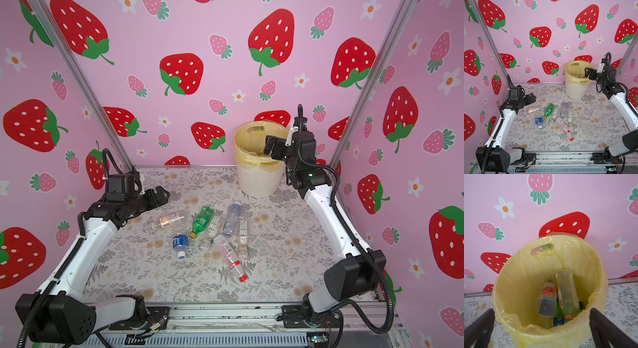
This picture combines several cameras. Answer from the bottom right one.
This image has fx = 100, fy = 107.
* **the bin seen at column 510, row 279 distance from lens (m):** 0.307
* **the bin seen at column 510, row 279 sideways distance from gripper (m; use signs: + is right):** -0.097
